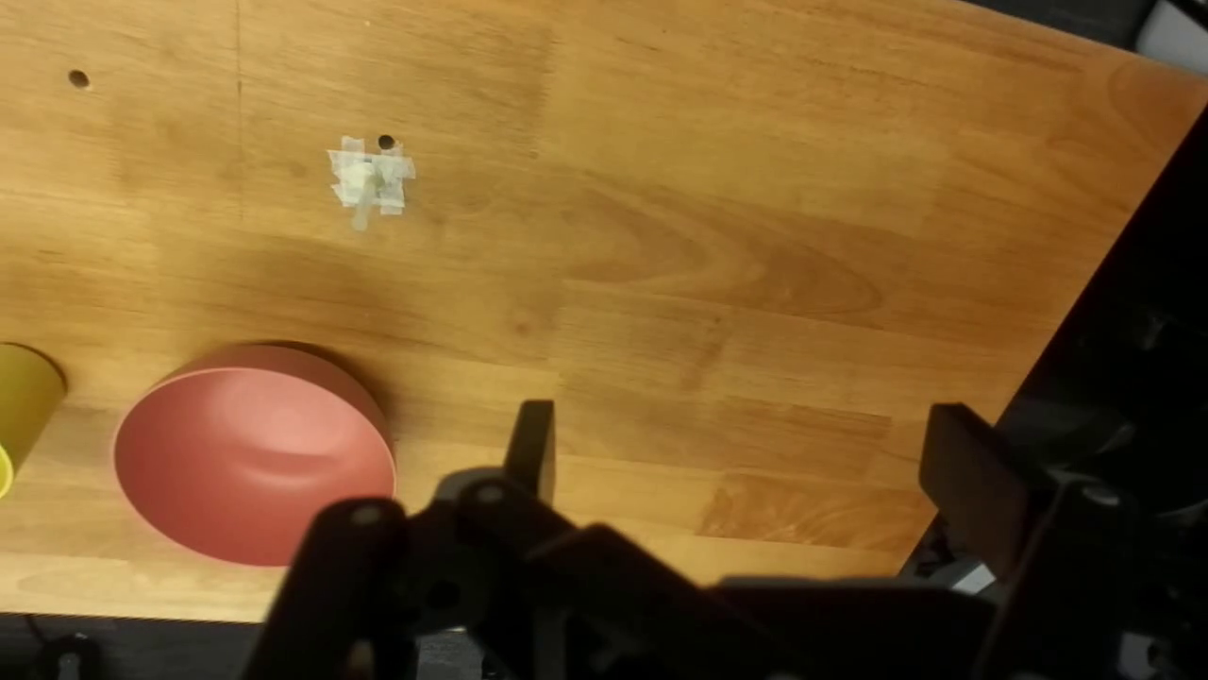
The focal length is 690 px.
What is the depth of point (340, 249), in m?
0.440
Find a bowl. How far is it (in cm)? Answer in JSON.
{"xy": [254, 452], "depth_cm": 50.8}
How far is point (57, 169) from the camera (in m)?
0.395
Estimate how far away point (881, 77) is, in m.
0.423
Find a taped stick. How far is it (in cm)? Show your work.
Location: (368, 178)
Endpoints: (356, 138), (390, 214)
Size in pixels = sqrt((390 - 356)^2 + (214 - 138)^2) = 83 px
Physical size ≈ 4.8 cm
Distance from the camera = focal length * physical size / size in pixels = 690 * 4.8 / 83 = 39.9 cm
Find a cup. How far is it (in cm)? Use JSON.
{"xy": [25, 395], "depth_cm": 42.3}
